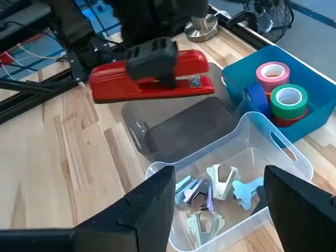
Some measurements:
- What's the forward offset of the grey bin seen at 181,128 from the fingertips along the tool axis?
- approx. 0.368m
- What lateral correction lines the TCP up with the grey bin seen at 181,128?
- left by 0.048m
